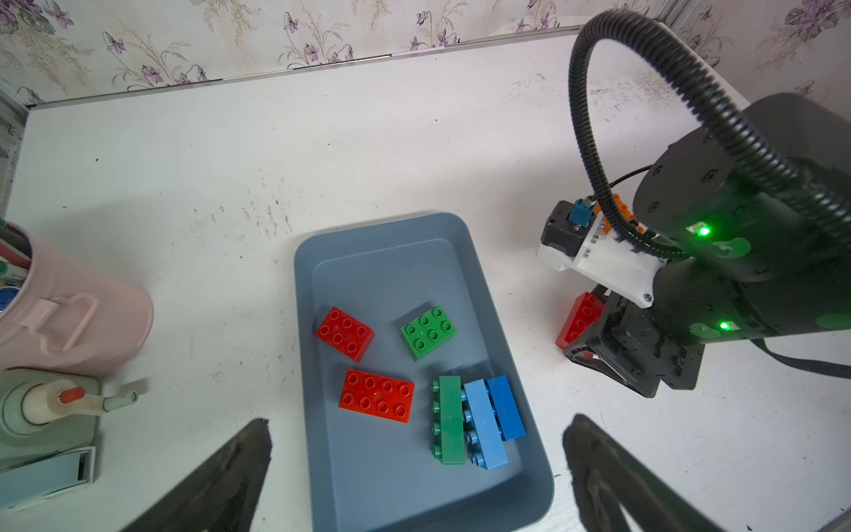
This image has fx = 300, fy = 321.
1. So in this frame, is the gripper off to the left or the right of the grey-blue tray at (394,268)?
right
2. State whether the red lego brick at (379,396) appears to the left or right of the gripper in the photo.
left
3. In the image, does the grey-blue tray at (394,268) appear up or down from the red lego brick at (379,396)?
up
